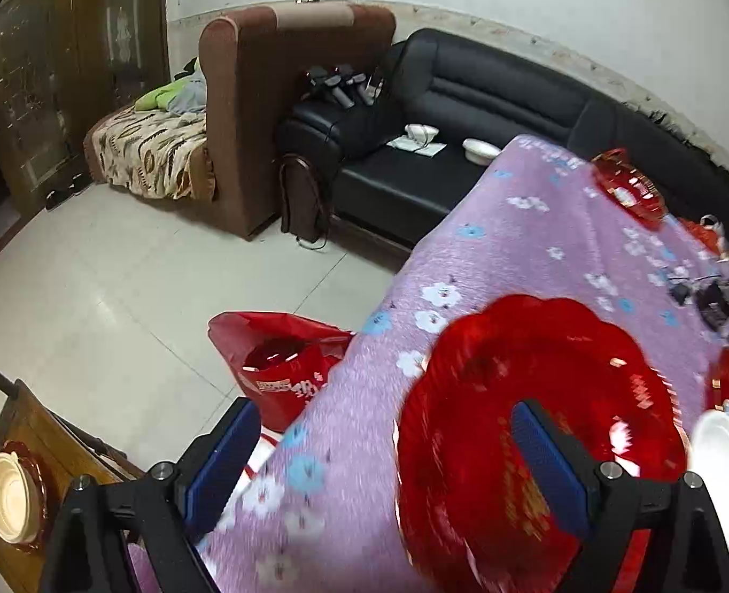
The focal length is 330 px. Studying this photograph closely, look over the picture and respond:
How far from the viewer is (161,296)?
113.9 centimetres

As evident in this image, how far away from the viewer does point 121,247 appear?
1278 mm

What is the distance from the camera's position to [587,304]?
24.7 cm

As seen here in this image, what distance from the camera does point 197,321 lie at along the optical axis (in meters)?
1.088

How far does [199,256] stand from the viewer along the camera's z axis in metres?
1.273

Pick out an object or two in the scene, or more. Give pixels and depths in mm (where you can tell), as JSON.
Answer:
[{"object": "red plate", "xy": [477, 446]}, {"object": "purple tablecloth", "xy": [537, 246], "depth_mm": 284}]

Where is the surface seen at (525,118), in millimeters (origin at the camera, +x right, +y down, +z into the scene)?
(631, -727, 1067)

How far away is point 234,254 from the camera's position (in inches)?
50.92

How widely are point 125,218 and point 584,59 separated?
2.405 m

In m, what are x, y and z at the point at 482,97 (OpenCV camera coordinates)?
(0.470, -0.827, 1.107)

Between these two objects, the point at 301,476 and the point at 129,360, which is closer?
the point at 301,476

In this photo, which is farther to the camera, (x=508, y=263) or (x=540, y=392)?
(x=508, y=263)

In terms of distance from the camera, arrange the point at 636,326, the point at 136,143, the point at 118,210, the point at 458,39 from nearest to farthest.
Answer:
the point at 636,326
the point at 458,39
the point at 136,143
the point at 118,210

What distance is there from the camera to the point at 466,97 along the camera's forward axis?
1.134 meters

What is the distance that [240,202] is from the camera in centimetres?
116.1

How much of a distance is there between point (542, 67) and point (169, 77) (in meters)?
2.860

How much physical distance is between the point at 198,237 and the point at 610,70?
203.5cm

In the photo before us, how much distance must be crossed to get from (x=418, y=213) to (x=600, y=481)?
0.998 m
